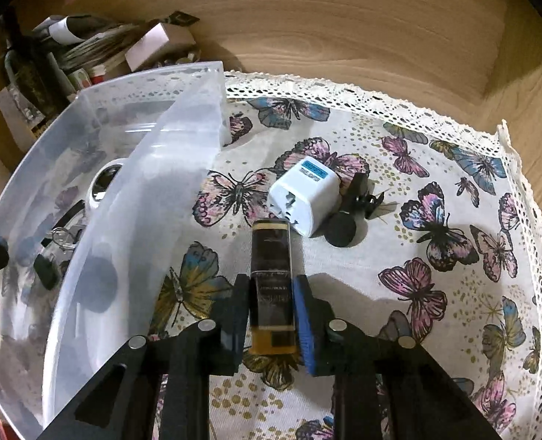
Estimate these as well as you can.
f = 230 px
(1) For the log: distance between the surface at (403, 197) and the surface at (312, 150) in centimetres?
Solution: 8.5 centimetres
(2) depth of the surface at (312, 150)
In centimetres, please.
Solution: 18.7 centimetres
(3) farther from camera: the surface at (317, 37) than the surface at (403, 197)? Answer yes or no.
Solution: yes
